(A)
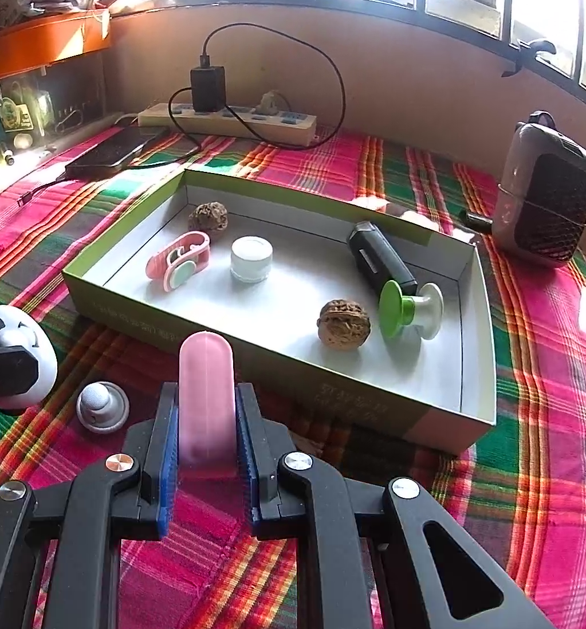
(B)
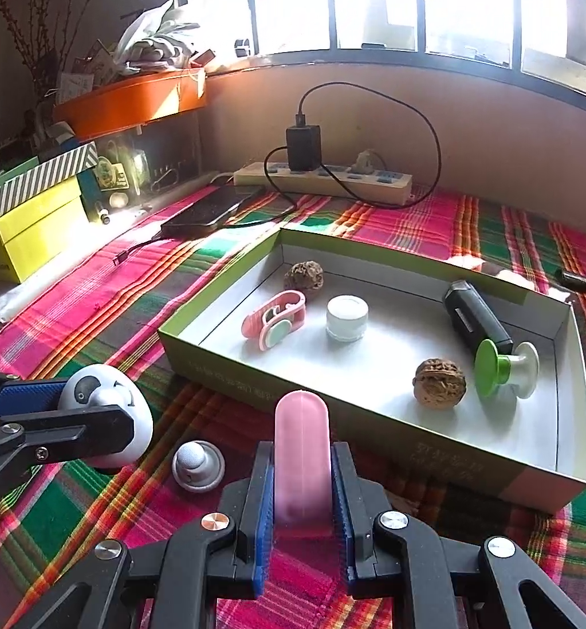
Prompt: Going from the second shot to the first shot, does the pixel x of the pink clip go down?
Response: yes

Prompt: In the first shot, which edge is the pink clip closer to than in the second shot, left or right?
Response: left

